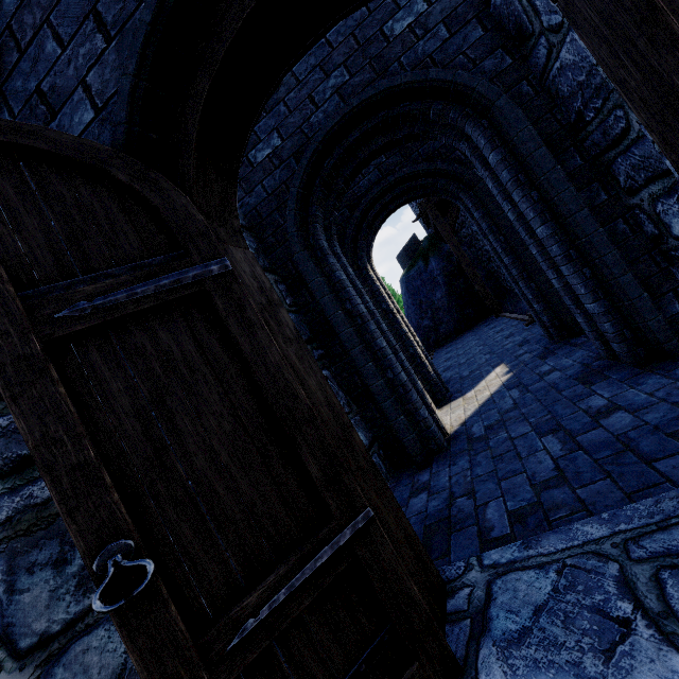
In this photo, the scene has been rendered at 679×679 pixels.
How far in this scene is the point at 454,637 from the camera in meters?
1.42

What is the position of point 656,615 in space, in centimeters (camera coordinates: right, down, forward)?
(103, 90, 110)

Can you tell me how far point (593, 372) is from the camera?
3148 millimetres

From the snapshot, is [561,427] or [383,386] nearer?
[561,427]

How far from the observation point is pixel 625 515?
4.99 feet

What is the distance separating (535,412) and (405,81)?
3147mm

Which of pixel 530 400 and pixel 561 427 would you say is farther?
pixel 530 400

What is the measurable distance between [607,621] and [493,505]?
0.96 metres

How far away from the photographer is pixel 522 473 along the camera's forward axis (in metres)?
2.27

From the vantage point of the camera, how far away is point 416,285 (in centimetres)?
1479

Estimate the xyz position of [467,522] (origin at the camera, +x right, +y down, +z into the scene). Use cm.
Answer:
(79, 113, 211)

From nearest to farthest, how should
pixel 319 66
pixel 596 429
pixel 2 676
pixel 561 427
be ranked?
pixel 2 676
pixel 596 429
pixel 561 427
pixel 319 66

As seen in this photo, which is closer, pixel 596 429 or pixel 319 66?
pixel 596 429

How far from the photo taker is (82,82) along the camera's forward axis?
161 centimetres

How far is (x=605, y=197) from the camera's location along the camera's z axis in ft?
9.30

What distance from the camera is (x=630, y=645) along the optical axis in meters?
1.06

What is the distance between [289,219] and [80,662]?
3267mm

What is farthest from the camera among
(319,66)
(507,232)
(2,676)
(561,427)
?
(507,232)

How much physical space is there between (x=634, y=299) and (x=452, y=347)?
8.85 m

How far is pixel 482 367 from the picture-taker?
235 inches

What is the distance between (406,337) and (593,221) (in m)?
3.01

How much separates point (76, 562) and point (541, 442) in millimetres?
2764

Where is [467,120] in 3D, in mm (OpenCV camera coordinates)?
(1150, -1970, 3053)
